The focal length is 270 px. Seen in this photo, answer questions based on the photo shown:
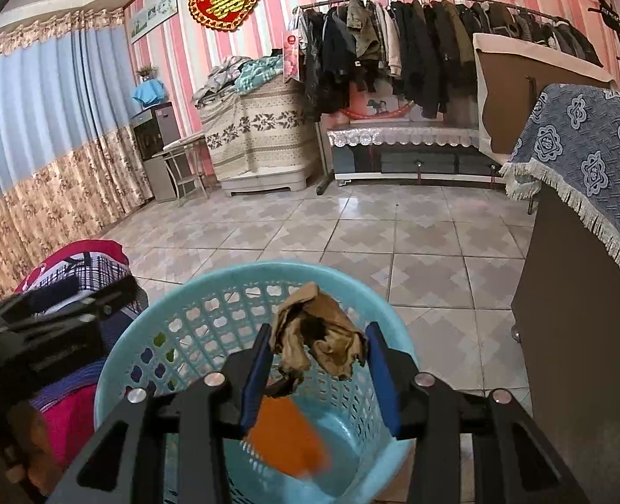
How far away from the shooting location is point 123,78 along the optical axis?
1.966m

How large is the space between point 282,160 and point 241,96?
1.820 ft

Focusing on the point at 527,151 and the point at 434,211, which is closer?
the point at 527,151

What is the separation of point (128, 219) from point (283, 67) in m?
2.169

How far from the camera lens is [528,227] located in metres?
1.062

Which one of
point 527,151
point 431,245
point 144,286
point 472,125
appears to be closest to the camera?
point 527,151

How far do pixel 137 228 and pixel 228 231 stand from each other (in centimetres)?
115.2

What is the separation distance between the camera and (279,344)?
107mm

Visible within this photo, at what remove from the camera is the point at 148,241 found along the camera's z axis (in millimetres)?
1725

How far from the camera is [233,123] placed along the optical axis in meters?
1.713

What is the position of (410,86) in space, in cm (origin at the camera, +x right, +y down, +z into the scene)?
(56.5, -95.3, 125.1)

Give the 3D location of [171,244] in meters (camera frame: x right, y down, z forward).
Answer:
(-0.899, -0.055, 1.592)

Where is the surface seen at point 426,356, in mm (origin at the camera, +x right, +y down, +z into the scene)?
(324, 289, 661)

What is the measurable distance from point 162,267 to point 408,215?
1.378 meters

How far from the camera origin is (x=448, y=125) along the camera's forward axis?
1.489 m

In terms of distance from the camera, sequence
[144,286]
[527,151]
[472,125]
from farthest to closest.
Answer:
[472,125], [144,286], [527,151]

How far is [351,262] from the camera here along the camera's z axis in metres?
1.093

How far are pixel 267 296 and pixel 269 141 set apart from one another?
1.684 metres

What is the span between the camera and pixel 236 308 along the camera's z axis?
28.2cm

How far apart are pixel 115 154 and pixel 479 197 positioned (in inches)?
127.13

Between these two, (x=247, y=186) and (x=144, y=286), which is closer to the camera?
(x=144, y=286)

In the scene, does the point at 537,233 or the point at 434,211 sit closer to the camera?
the point at 537,233

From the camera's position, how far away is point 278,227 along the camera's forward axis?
1.478m
